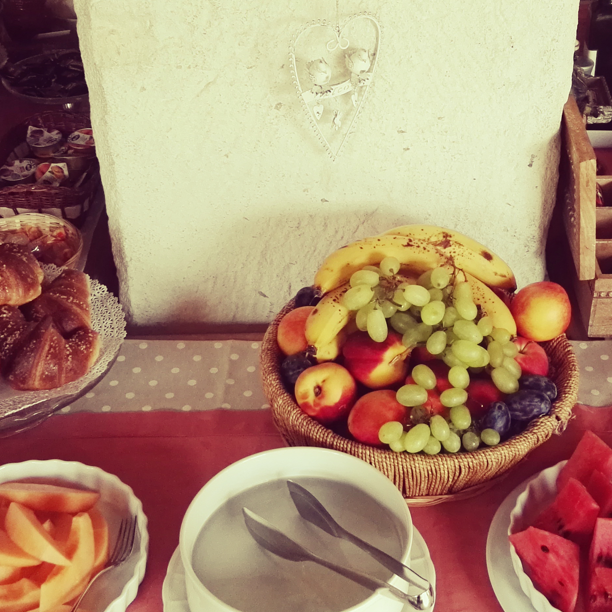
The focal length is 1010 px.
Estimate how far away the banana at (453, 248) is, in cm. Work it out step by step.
Edge pixels: (391, 228), (516, 288)
True size ≈ 15.4 cm
Size in pixels = √((516 − 391)² + (288 − 228)²) = 139 px
Depth = focal length × true size ÷ size in pixels = 1010 × 15.4 ÷ 139 = 111.9 cm
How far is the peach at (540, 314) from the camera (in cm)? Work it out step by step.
Edge pixels: (510, 310), (571, 310)
True size ≈ 6.5 cm
Size in pixels = 571 − 510 = 61 px
Depth = focal length × true size ÷ size in pixels = 1010 × 6.5 ÷ 61 = 107.6 cm
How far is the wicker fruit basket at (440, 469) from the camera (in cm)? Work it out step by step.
Edge pixels: (260, 377), (572, 416)
True size ≈ 34.7 cm
Size in pixels = √((572 − 260)² + (416 − 377)²) = 314 px
Depth = focal length × true size ÷ size in pixels = 1010 × 34.7 ÷ 314 = 111.6 cm
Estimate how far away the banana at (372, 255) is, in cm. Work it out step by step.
Edge pixels: (313, 285), (443, 256)
True size ≈ 14.7 cm
Size in pixels = √((443 − 313)² + (285 − 256)²) = 133 px
Depth = focal length × true size ÷ size in pixels = 1010 × 14.7 ÷ 133 = 111.6 cm
